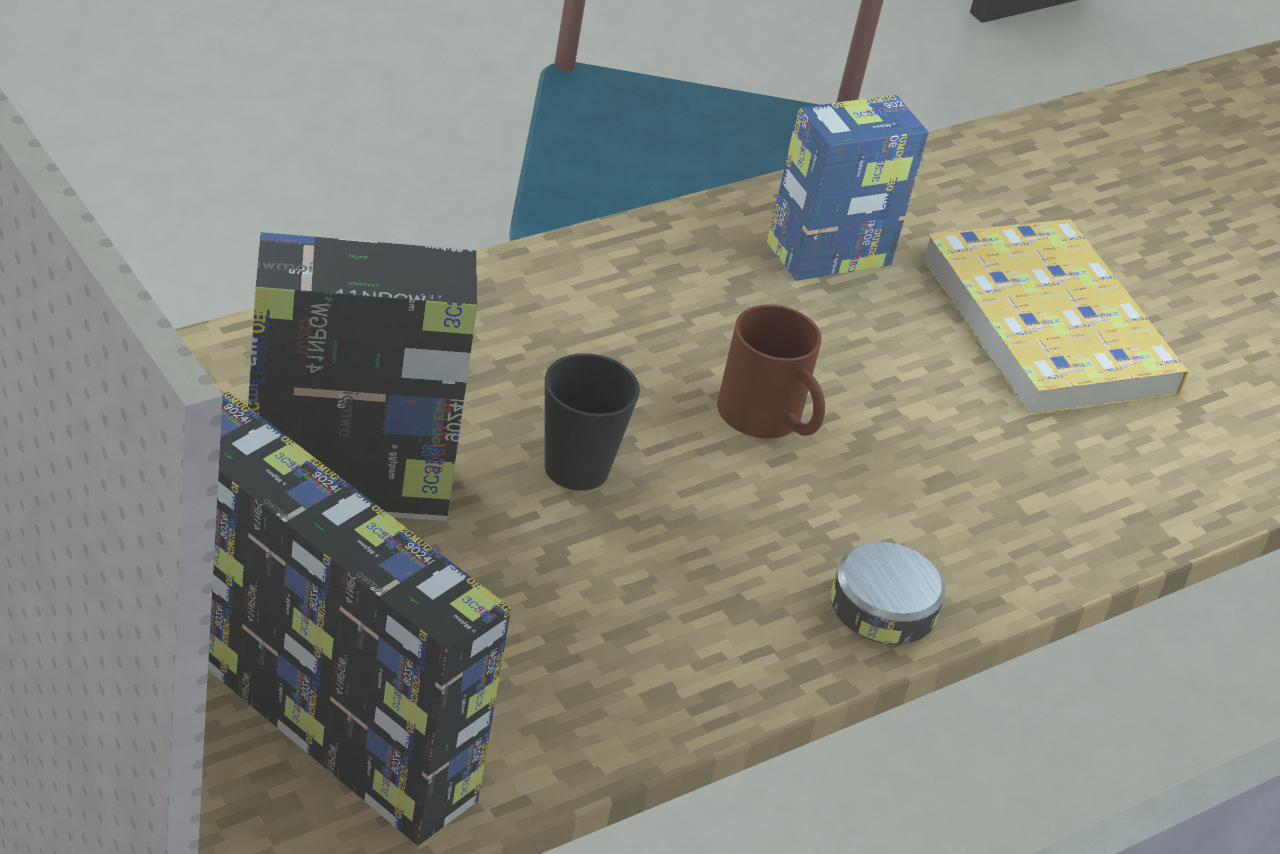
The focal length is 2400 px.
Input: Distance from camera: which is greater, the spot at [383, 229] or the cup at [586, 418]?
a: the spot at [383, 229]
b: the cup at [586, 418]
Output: a
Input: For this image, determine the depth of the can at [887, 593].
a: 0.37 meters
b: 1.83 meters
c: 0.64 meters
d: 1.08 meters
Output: b
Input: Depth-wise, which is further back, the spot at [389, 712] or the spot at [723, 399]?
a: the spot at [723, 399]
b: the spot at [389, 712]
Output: a
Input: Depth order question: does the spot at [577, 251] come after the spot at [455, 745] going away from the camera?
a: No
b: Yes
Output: b
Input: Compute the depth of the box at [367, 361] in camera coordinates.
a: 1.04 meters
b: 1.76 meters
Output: b
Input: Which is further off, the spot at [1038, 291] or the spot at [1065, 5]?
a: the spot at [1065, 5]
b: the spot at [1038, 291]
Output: a
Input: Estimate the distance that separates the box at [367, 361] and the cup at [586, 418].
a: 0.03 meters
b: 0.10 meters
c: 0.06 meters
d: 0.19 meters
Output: d
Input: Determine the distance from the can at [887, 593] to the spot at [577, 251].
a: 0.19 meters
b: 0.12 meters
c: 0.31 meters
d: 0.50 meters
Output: d
